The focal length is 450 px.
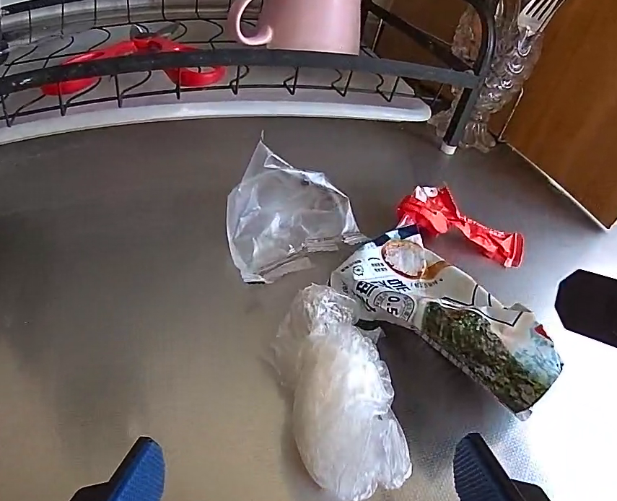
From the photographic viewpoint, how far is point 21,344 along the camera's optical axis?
0.173m

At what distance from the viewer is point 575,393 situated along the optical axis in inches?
8.13

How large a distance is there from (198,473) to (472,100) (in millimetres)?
327

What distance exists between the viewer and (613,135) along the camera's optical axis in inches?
12.34

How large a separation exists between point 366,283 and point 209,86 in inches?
7.04

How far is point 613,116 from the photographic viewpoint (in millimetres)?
309

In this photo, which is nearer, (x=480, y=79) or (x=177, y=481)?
(x=177, y=481)

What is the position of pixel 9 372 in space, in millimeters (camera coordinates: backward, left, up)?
(-162, 135, -49)

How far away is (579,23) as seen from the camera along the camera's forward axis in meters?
0.308

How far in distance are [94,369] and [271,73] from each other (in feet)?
0.801

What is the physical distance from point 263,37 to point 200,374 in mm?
278

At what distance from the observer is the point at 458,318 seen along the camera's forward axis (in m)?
0.171

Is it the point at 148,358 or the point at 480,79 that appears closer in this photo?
the point at 148,358

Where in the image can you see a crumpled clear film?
(347, 416)

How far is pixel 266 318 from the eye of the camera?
208 millimetres

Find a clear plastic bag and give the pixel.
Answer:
[286, 214]

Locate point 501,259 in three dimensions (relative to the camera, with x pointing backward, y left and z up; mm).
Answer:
(-272, -125, -3)

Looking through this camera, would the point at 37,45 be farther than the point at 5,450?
Yes

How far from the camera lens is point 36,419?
0.150m
